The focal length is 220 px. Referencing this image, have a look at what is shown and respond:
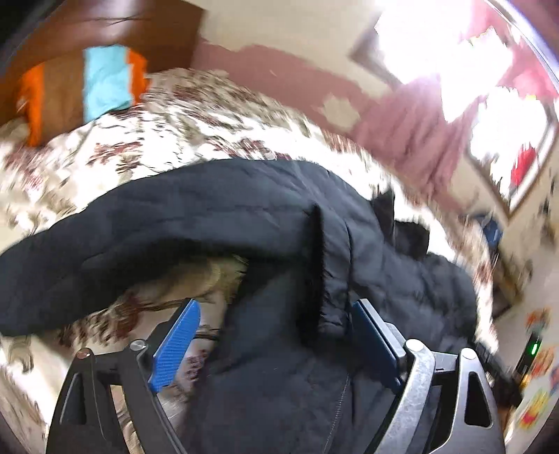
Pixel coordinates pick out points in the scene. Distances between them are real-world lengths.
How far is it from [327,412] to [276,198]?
179 mm

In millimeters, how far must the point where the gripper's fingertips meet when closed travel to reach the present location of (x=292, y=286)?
30

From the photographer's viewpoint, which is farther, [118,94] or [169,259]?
[118,94]

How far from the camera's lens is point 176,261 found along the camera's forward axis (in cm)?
14.5

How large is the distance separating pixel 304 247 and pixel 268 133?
1.378ft

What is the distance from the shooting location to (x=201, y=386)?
0.338 feet

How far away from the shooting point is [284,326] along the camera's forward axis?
0.140m

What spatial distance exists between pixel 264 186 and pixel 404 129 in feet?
3.738

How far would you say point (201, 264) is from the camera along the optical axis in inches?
6.15

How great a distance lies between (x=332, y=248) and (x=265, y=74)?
1215mm

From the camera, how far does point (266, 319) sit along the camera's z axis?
0.137 metres

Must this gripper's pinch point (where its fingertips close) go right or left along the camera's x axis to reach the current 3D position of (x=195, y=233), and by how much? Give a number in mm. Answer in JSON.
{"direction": "left", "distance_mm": 53}

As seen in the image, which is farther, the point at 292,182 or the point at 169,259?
the point at 292,182

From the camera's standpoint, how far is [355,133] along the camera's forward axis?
3.348 ft

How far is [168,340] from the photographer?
0.230 feet

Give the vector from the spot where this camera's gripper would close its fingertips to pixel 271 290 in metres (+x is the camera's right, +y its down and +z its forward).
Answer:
(-0.003, -0.002, 0.021)

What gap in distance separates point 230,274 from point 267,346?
6.2 cm

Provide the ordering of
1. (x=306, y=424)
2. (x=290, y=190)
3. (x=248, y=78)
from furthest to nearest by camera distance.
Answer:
(x=248, y=78)
(x=290, y=190)
(x=306, y=424)

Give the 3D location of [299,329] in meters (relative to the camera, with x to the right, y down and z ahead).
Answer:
(0.017, 0.061, 0.145)

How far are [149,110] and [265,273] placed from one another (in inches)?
27.02

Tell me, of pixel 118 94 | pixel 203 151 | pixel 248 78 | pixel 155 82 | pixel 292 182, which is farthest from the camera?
pixel 248 78

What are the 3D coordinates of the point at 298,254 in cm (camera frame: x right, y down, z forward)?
(1.8, 0.8, 17.0)

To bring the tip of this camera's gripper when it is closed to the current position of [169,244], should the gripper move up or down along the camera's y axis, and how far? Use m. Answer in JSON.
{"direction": "up", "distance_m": 0.035}

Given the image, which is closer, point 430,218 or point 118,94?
point 118,94

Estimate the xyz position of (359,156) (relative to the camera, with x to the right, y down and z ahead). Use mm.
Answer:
(359, -374, 821)

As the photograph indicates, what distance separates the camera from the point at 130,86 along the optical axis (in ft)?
1.413

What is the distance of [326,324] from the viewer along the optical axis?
0.150 meters
